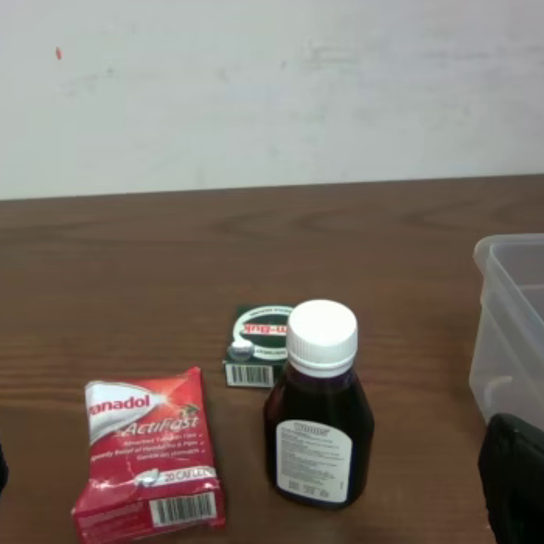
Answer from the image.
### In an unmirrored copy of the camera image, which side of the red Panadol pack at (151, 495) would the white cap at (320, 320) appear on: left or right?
Right

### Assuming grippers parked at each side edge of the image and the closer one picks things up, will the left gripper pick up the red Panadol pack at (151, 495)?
Yes

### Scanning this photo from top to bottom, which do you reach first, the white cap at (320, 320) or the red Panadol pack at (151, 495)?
The white cap

